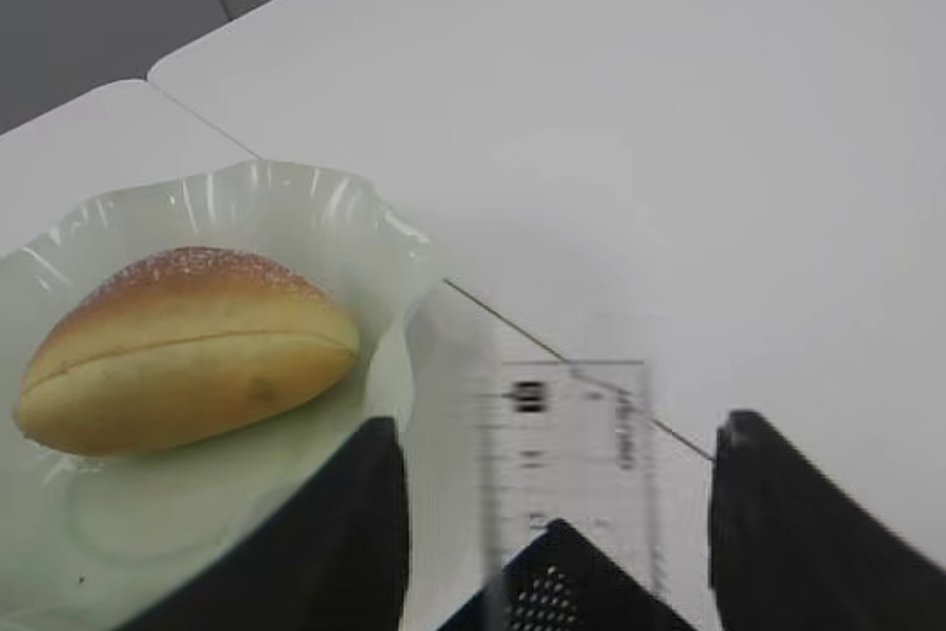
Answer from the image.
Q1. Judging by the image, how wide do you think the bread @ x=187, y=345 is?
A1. ~0.068 m.

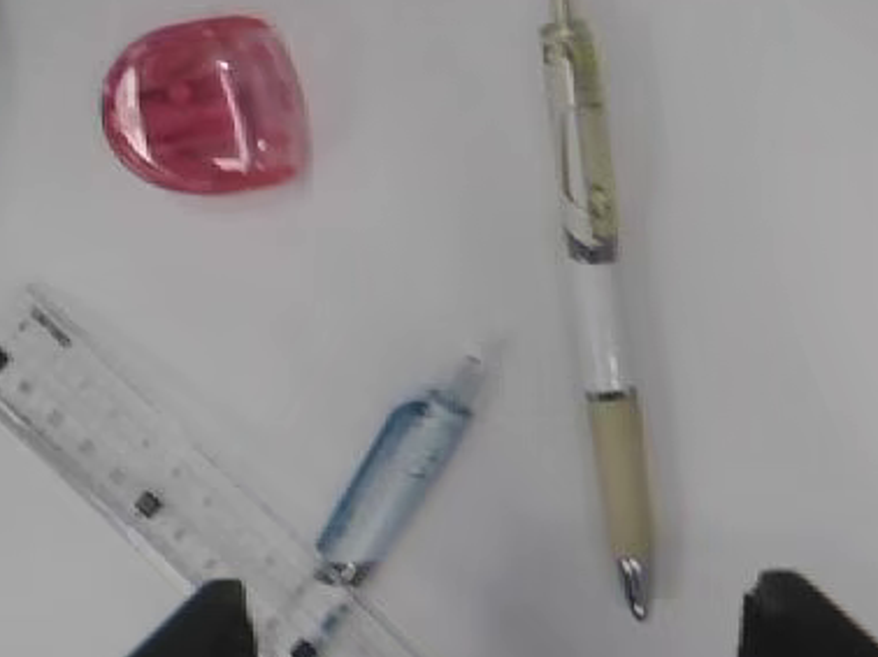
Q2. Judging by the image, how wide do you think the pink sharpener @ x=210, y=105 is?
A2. ~0.044 m.

